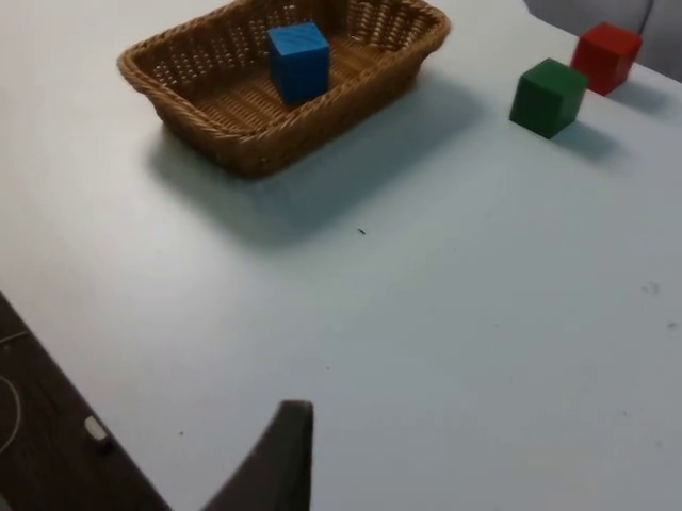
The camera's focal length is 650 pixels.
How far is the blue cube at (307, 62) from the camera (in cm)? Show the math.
Real size ≈ 6.1 cm
Opposite edges: (269, 65), (330, 61)
Apparent size = √((330 - 269)² + (65 - 61)²) = 61 px
Depth = focal length × real size / apparent size = 650 × 6.1 / 61 = 65.0 cm
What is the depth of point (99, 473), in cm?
124.8
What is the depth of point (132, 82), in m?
0.590
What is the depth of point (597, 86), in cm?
69.3
